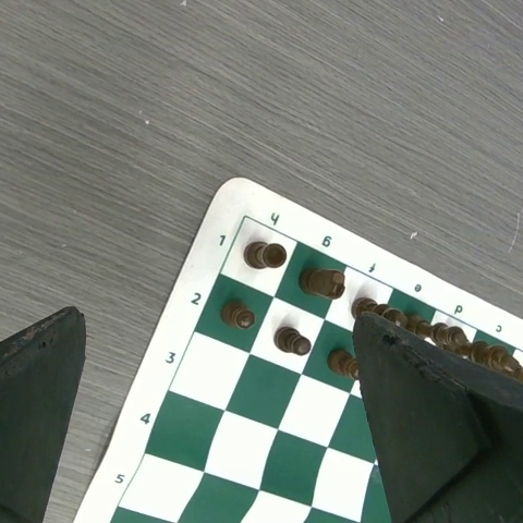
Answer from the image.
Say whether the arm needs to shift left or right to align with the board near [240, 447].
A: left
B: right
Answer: B
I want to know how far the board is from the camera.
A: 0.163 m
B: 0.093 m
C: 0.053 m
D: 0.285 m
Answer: D
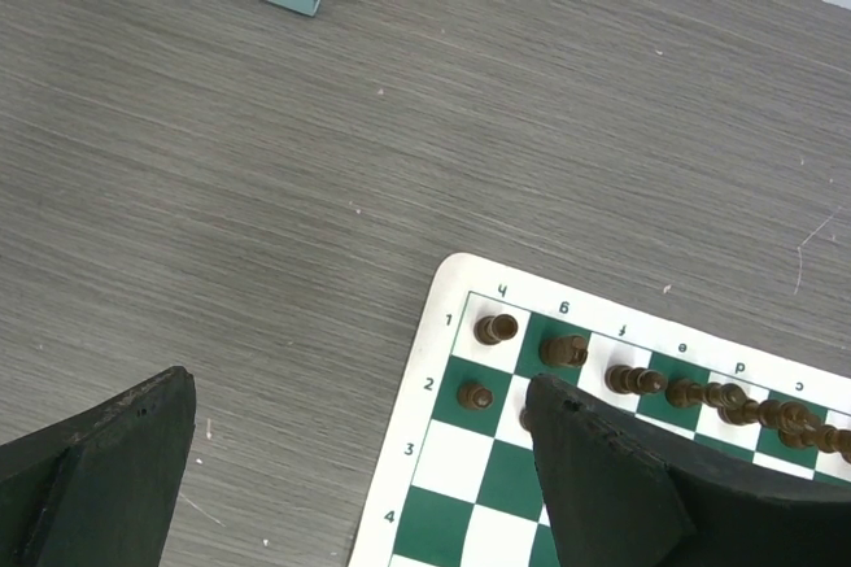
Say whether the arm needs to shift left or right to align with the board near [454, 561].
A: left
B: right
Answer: B
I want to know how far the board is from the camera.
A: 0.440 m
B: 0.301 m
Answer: B
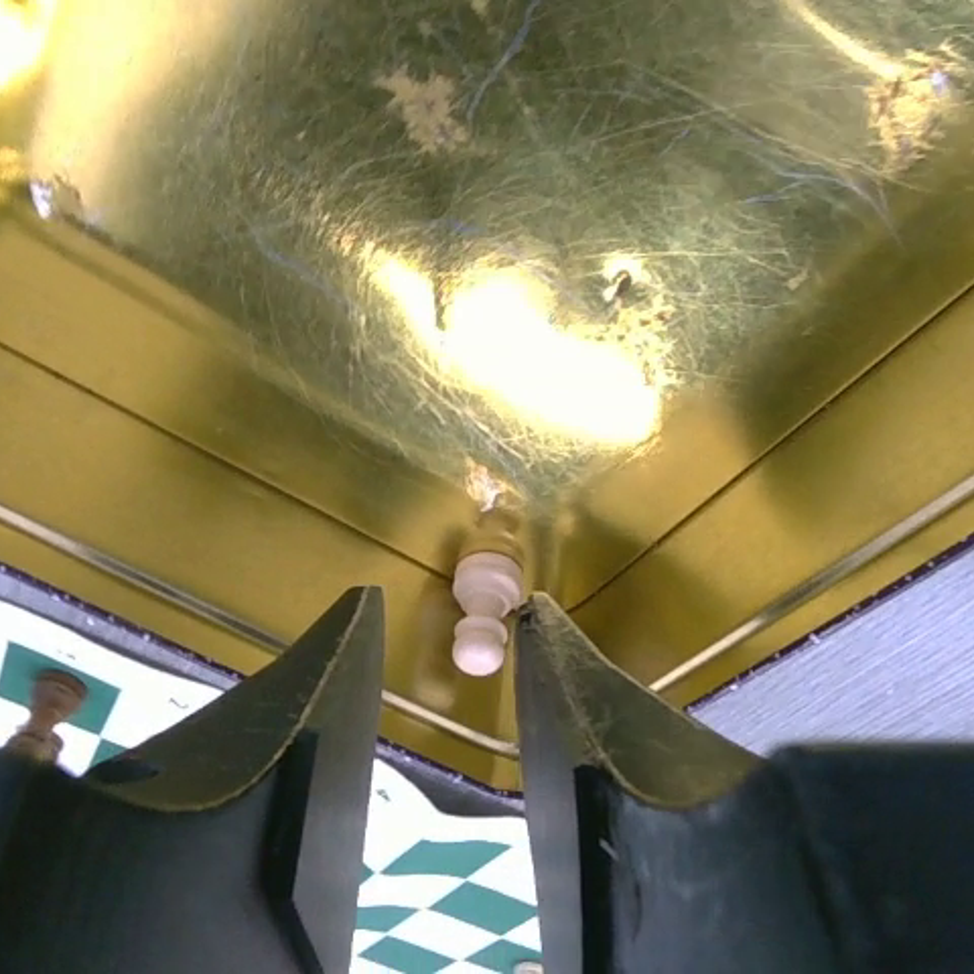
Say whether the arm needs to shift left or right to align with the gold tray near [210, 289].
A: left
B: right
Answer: A
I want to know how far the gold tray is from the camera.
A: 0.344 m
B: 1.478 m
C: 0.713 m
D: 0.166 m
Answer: D
